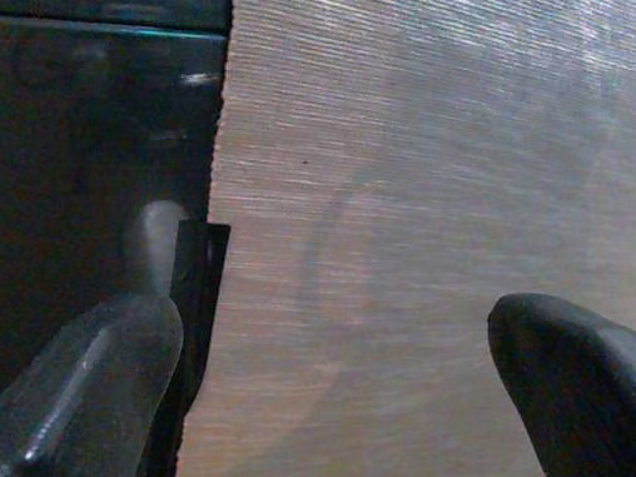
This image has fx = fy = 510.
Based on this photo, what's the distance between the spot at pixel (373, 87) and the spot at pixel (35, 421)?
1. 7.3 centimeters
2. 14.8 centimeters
2
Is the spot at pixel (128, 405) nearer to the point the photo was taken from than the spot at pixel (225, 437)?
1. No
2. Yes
2
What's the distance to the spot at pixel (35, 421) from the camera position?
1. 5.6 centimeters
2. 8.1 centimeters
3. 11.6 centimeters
1
